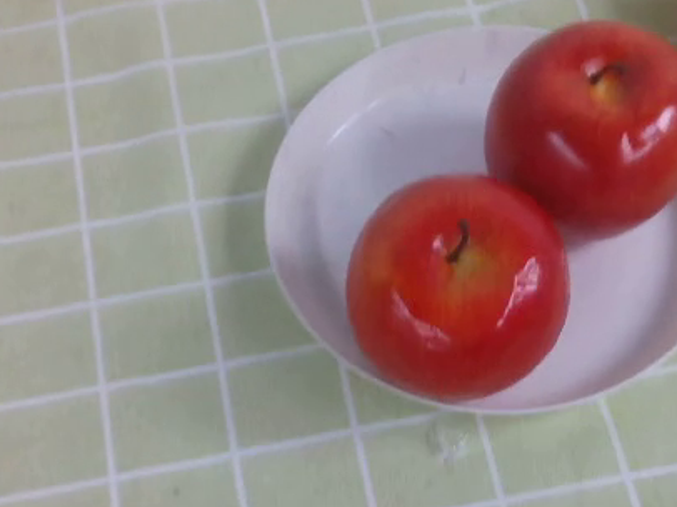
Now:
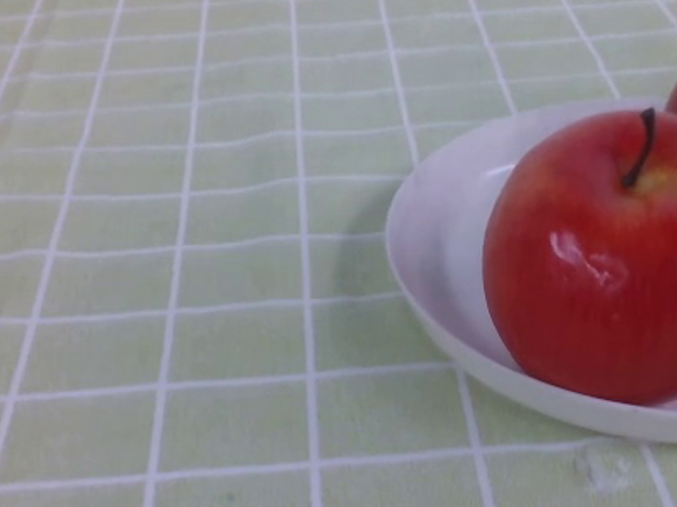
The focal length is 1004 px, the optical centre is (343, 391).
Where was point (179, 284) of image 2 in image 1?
[94, 270]
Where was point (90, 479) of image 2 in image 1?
[66, 486]
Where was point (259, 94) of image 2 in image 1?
[122, 2]
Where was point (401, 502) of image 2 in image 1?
[302, 484]
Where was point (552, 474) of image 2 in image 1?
[411, 446]
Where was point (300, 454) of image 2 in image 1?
[222, 445]
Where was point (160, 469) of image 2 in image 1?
[118, 470]
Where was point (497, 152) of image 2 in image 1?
[353, 97]
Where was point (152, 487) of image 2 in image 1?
[115, 488]
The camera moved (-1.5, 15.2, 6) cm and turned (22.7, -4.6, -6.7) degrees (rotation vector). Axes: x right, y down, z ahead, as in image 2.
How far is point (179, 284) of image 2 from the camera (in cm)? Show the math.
In image 1: (94, 270)
Lens distortion: small
Without the rotation = (94, 270) rotated by (-22.7, 4.6, 6.7) degrees = (166, 649)
Shift in y = 649 - 284 = 365 px
Pixels from centre = 649 - 391 = 258 px
Depth = (focal length · move down - pixels from centre · move ahead) / shift = (1004 · 15.2 - 258 · 6) / 365 = (15260.8 - 1548) / 365 = 13712.8 / 365 = 37.6 cm
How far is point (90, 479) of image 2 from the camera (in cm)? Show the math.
In image 1: (66, 486)
Lens distortion: small
Without the rotation = (66, 486) rotated by (-22.7, 4.6, 6.7) degrees = (89, 886)
Shift in y = 886 - 479 = 407 px
Pixels from centre = 886 - 391 = 495 px
Depth = (focal length · move down - pixels from centre · move ahead) / shift = (1004 · 15.2 - 495 · 6) / 407 = (15260.8 - 2970) / 407 = 12290.8 / 407 = 30.2 cm
